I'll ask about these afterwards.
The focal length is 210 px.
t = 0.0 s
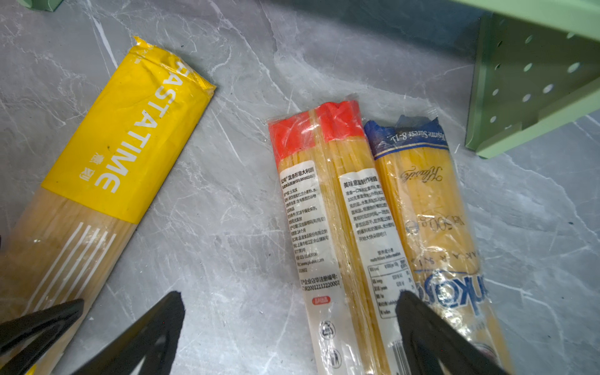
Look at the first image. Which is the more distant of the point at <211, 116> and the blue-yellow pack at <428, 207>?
the point at <211, 116>

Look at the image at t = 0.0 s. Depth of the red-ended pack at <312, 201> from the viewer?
~16.4 cm

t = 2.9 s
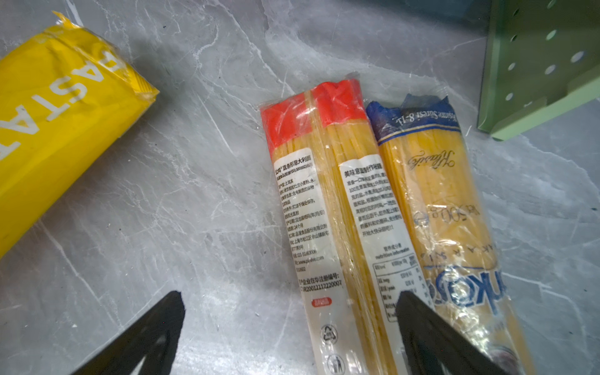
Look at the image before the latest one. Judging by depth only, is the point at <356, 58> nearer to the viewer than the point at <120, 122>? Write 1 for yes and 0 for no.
0

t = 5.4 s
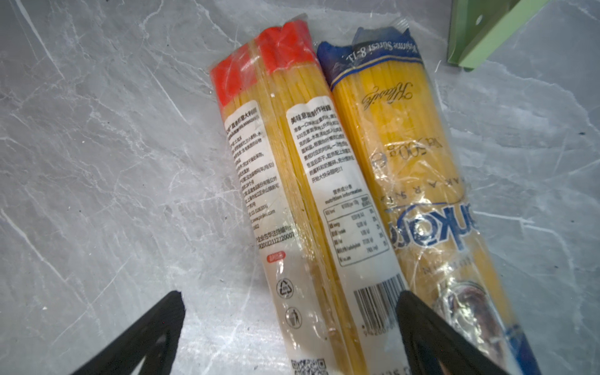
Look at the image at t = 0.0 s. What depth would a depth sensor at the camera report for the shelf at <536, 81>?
~16.6 cm

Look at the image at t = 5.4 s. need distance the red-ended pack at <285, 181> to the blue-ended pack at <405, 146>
~7.6 cm

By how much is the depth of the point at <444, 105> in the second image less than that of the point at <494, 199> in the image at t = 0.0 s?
3.2 cm

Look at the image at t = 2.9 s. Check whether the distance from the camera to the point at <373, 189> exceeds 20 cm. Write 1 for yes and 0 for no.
0

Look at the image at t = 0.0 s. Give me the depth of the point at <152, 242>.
~18.5 cm

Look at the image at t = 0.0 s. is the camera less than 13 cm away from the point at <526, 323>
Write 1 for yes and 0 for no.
0

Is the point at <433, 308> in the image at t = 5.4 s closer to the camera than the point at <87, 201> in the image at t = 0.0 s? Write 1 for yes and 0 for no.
1

